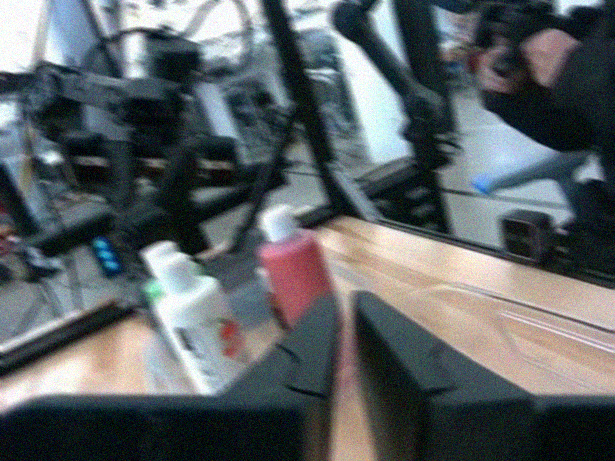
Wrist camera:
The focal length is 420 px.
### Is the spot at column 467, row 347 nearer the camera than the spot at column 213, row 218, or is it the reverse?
spot at column 467, row 347

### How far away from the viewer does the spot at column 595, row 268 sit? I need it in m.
0.414

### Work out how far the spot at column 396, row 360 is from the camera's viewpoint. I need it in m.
0.070

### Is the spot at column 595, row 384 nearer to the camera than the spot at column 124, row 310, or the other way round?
spot at column 595, row 384

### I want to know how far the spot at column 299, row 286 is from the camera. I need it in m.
0.332

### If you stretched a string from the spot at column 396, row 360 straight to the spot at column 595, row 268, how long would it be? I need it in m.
0.440

